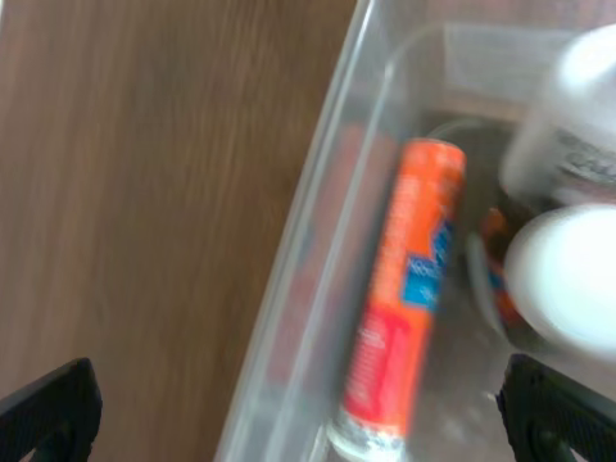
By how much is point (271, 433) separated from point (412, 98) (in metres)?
0.193

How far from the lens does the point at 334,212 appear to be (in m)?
0.223

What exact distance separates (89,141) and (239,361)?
7.33 inches

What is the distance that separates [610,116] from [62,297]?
12.45 inches

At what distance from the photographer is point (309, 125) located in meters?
0.233

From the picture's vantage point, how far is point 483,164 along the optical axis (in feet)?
0.656

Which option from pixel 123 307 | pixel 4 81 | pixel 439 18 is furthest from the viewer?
pixel 4 81

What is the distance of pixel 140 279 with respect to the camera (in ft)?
0.868

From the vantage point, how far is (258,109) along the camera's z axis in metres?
0.245

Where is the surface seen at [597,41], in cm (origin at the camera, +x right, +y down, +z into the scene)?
(7.4, -4.8, 10.6)

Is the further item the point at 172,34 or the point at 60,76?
the point at 60,76

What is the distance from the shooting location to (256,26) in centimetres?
25.1

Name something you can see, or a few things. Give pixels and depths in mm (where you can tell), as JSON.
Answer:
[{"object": "orange tube", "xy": [398, 295], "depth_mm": 177}, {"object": "white-capped bottle", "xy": [605, 277]}]

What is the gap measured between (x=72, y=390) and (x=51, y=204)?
258mm

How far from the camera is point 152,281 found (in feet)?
0.857

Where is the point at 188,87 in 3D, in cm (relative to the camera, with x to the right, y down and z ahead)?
(-7.6, -9.1, 26.4)

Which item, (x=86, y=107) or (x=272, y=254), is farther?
(x=86, y=107)

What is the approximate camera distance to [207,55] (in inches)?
10.28
